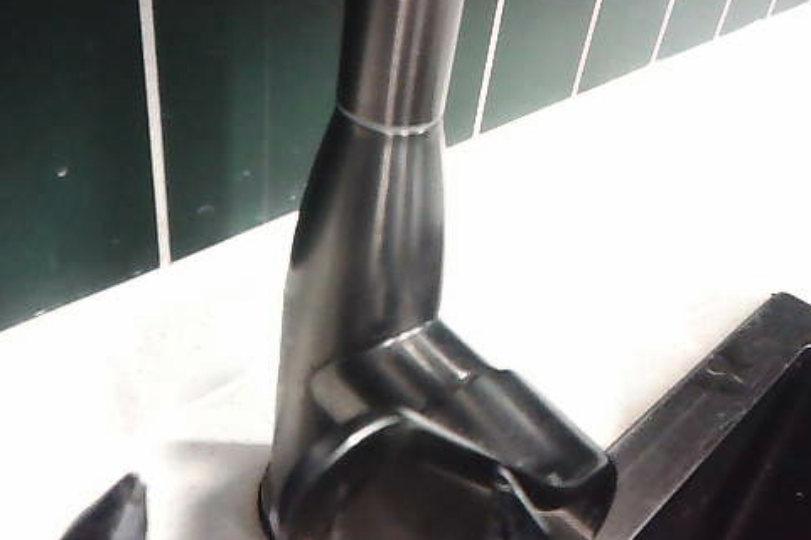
[request] The distance from the gripper fingertips to the lever located at (x=478, y=415) is what in centimetres? Round it. Reply in plain English.
[reply] Straight-line range from the fingertips to the lever located at (x=478, y=415): 8 cm.
[request] Report fingertip-to-pipe located at (x=402, y=10) range. [centimetres] Round it. Use a full sentence.
[reply] The distance separating the pipe located at (x=402, y=10) from the fingertips is 9 cm.
